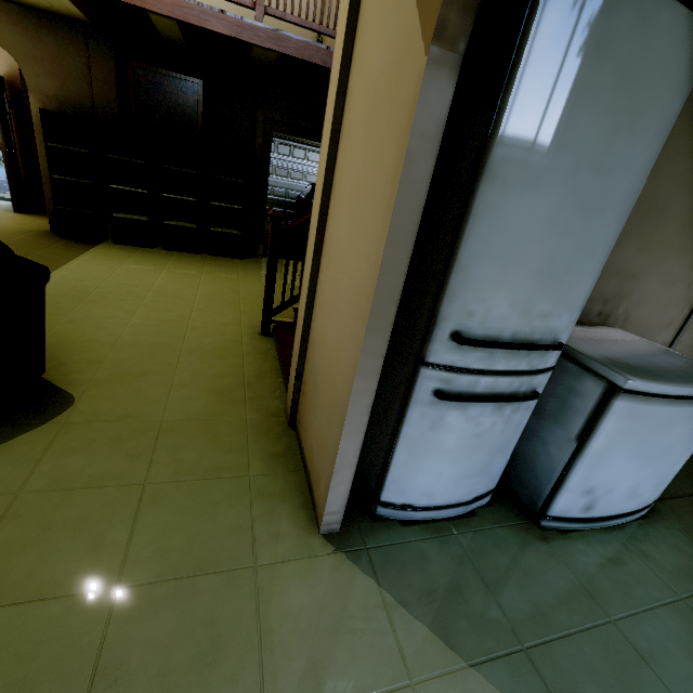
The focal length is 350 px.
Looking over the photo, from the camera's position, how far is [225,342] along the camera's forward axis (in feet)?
10.5

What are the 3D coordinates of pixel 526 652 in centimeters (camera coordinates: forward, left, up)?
(135, -70, -119)

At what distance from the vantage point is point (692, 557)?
1.94m

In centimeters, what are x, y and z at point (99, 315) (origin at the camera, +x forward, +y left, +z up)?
(323, 231, 29)

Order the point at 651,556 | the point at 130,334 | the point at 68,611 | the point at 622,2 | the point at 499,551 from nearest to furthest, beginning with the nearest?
the point at 622,2
the point at 68,611
the point at 499,551
the point at 651,556
the point at 130,334

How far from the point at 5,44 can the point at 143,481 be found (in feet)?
21.0

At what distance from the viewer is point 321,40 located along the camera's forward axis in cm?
538

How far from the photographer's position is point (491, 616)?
4.75ft

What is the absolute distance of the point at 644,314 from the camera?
2.66m

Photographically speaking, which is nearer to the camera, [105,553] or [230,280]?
[105,553]

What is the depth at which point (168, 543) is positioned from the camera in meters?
1.48

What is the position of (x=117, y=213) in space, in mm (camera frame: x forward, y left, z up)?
(5453, 3604, 2088)

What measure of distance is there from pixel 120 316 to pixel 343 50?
2963mm

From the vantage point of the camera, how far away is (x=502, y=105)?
1067 millimetres

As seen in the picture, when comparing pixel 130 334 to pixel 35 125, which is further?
pixel 35 125

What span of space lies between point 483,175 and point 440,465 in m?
1.25

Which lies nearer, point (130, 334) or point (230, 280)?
point (130, 334)

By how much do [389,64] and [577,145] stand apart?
663 millimetres

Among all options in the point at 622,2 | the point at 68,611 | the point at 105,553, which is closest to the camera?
the point at 622,2

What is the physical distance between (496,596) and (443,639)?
1.14 feet

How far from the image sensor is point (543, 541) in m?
1.84

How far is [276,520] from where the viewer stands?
167 cm

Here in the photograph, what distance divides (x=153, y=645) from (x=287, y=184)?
12.3 m
